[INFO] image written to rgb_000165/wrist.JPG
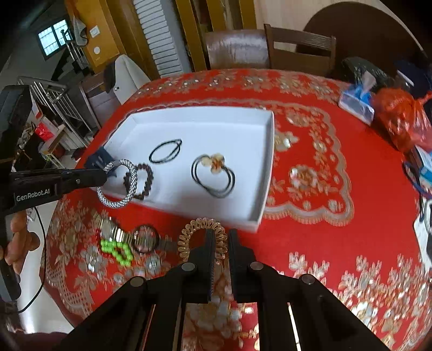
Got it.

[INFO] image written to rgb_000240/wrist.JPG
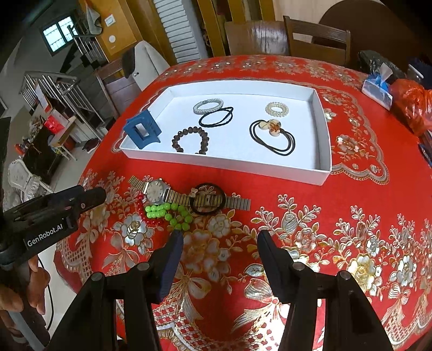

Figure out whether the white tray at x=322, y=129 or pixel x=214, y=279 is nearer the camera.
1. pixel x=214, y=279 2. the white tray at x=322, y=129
1
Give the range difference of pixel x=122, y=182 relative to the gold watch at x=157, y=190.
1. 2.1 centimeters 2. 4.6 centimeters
2
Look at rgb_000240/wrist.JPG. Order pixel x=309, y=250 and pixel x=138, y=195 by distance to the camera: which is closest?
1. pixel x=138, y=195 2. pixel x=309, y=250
2
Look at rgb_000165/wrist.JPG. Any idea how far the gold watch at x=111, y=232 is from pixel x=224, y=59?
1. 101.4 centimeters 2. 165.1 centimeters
1
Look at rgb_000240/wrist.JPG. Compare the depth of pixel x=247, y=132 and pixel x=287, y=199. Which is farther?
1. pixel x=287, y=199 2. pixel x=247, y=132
2
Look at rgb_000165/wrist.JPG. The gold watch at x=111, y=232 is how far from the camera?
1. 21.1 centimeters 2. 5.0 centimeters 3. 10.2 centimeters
1
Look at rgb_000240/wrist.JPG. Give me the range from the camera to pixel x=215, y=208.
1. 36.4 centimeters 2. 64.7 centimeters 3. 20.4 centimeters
3
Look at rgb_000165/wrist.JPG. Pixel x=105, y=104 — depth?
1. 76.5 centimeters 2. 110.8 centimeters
1
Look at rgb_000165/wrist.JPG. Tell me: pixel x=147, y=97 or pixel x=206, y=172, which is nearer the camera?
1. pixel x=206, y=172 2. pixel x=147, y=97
1
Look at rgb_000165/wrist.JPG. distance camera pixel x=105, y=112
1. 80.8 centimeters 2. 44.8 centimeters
1
